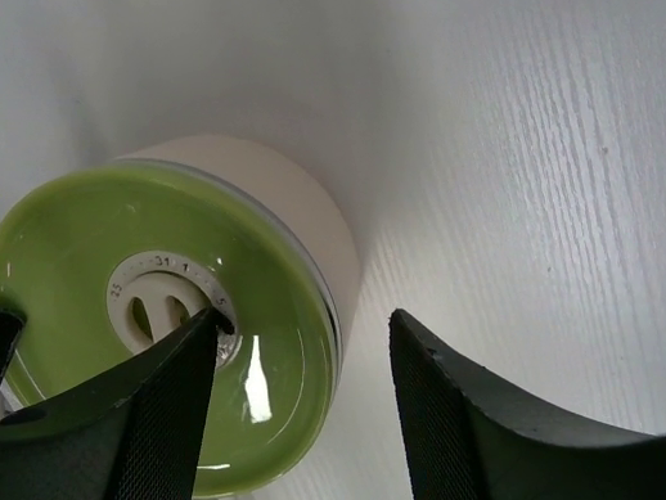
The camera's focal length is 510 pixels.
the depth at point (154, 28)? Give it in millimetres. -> 185 mm
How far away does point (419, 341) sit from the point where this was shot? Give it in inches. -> 4.7 in
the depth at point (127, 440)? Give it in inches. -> 3.0 in
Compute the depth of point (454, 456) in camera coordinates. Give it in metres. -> 0.087 m
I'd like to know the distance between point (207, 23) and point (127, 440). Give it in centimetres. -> 15.4 cm
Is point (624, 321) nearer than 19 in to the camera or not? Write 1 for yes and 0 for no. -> 1
